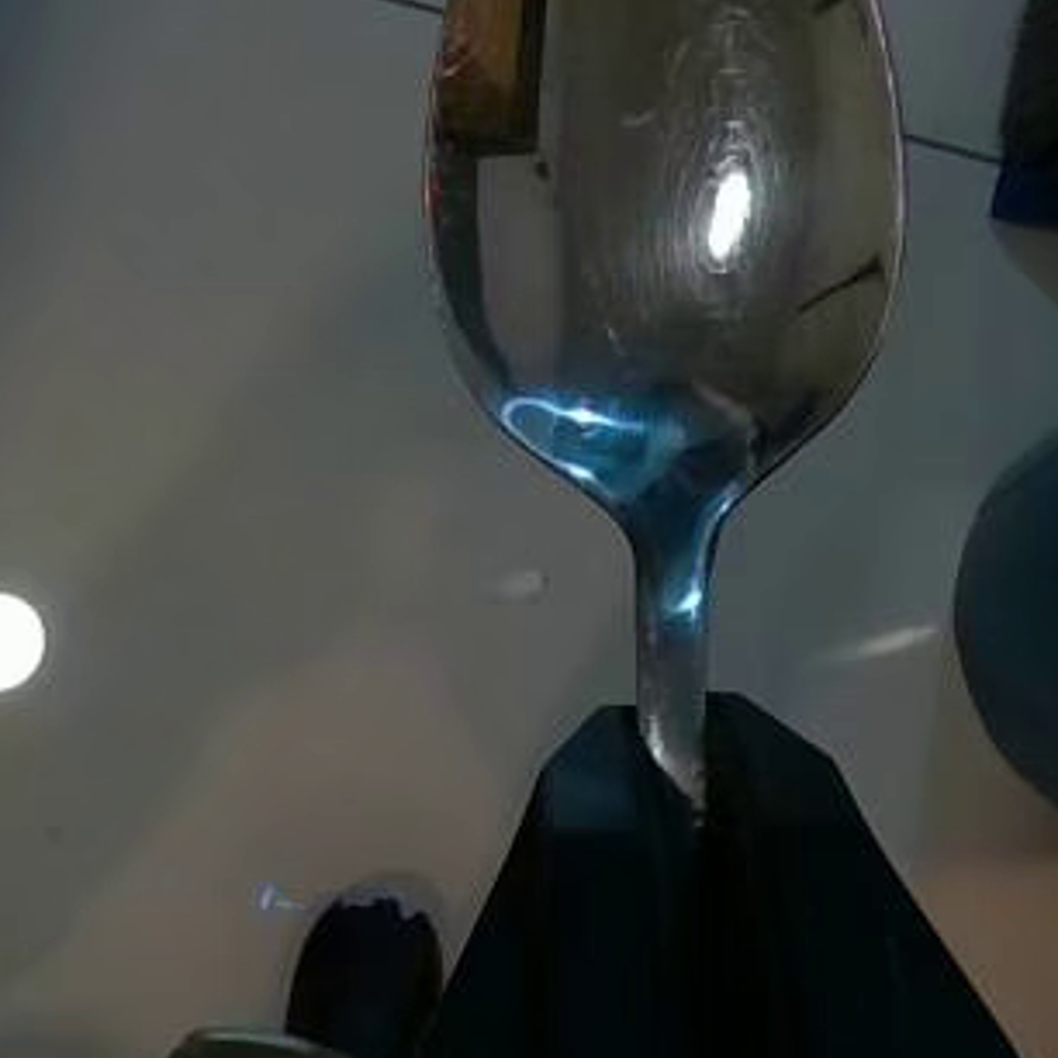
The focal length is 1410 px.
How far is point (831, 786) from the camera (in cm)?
9.7
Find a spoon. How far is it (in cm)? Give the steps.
Position in the image: (662, 160)
Edge pixels: (437, 288), (893, 288)
Size in the image = 893 - 437 = 456 px
Actual size ≈ 3.9 cm
Depth = focal length * actual size / size in the image = 1410 * 3.9 / 456 = 12.1 cm
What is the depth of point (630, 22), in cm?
11.4
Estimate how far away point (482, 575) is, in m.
0.686
